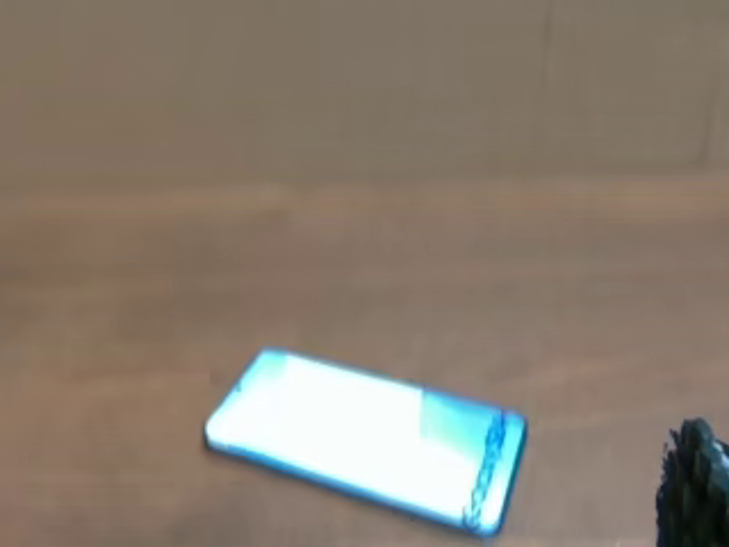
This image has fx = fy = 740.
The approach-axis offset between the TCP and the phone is 0.218 m.
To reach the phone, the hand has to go right.
